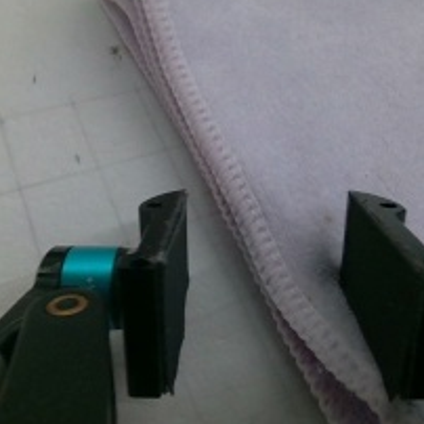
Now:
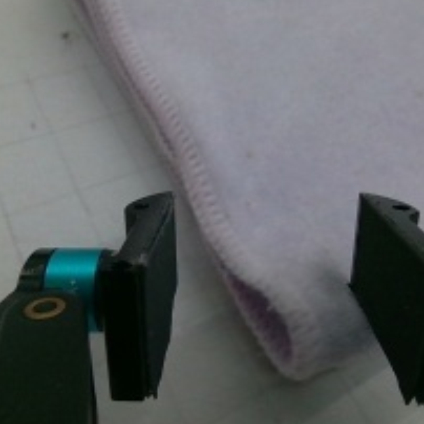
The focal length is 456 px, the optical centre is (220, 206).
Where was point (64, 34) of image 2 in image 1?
[113, 49]
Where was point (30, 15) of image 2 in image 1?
[75, 25]
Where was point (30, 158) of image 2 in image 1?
[74, 199]
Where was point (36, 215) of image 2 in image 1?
hidden
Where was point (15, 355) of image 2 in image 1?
on the gripper
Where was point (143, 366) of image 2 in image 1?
on the gripper
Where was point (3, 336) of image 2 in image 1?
on the gripper
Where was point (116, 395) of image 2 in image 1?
on the gripper
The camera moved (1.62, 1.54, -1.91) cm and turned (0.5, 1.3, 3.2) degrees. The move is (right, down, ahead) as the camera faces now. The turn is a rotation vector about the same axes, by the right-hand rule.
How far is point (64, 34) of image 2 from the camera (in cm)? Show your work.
Same point in image 1: (113, 49)
Lens distortion: small
Corrected for the turn = (113, 49) rotated by (-0.5, -1.3, -3.2) degrees = (94, 59)
Parallax in x = 94 − 64 = 30 px
Pixels from centre = 94 − 220 = -126 px
Depth = (focal length × move right − pixels from centre × move ahead) / parallax = (456 × 1.62 − (-126) × (-1.91)) / 30 = (738.72 − 240.66) / 30 = 498.06 / 30 = 16.6 cm
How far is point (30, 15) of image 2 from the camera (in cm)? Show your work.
Same point in image 1: (75, 25)
Lens distortion: small
Corrected for the turn = (75, 25) rotated by (-0.5, -1.3, -3.2) degrees = (54, 37)
Parallax in x = 54 − 30 = 24 px
Pixels from centre = 54 − 220 = -166 px
Depth = (focal length × move right − pixels from centre × move ahead) / parallax = (456 × 1.62 − (-166) × (-1.91)) / 24 = (738.72 − 317.06) / 24 = 421.66 / 24 = 17.6 cm
